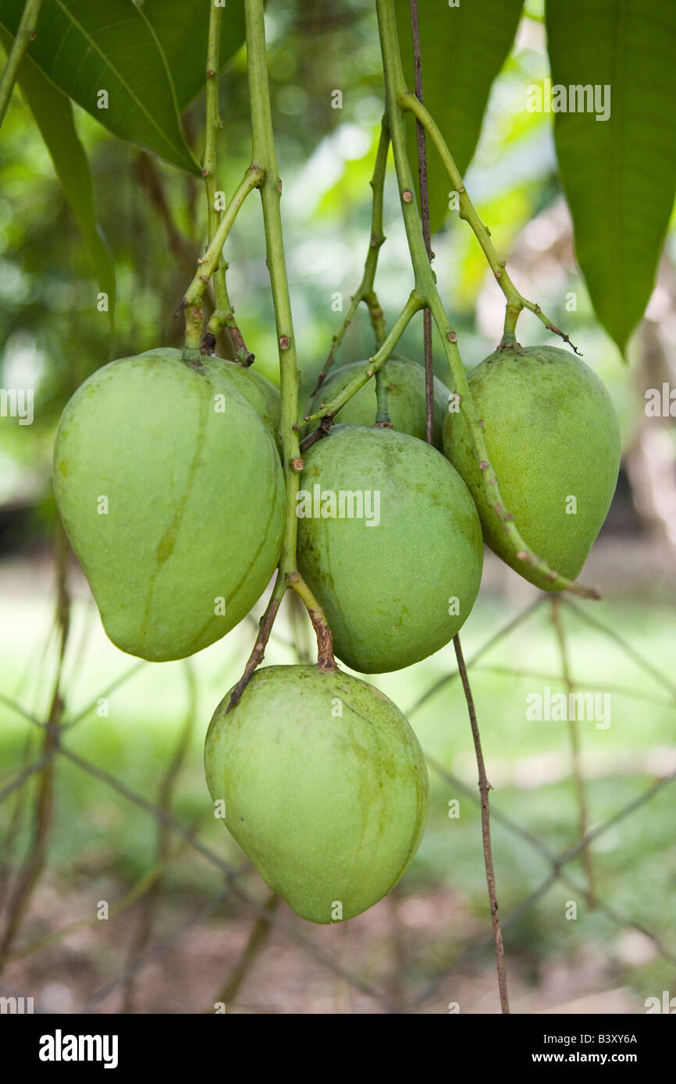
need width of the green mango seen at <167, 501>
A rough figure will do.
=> Approximately 7 cm.
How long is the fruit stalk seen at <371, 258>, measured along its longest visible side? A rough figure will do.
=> Approximately 11 cm.
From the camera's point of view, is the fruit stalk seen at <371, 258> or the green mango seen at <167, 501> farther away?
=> The fruit stalk.
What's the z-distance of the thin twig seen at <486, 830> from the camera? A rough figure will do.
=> Approximately 55 cm.
